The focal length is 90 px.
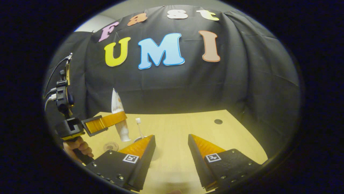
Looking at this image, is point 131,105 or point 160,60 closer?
point 160,60

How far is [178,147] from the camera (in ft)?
1.007

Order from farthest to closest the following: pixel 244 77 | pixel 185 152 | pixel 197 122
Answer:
pixel 244 77 > pixel 197 122 > pixel 185 152

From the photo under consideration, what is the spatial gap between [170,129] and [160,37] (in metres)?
0.731

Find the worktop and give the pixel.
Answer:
[177,134]

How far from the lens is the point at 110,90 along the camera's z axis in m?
0.658

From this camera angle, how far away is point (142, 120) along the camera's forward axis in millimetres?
525

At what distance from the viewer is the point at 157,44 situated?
52.2 cm

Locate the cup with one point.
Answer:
[137, 139]

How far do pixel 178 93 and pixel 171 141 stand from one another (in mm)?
387

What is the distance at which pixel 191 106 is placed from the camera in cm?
64.6

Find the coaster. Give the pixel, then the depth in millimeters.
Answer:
[110, 146], 268 millimeters

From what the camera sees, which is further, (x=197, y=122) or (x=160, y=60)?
(x=160, y=60)

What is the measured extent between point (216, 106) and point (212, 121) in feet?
0.746

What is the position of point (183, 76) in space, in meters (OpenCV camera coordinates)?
(0.077, -0.180, 0.577)

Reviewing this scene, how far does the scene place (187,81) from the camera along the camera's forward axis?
58.9cm

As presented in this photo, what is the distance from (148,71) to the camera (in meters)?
0.591

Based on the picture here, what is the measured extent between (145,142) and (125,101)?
677mm

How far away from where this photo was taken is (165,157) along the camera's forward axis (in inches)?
10.12

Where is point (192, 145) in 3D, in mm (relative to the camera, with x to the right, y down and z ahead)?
(30, 78, 111)
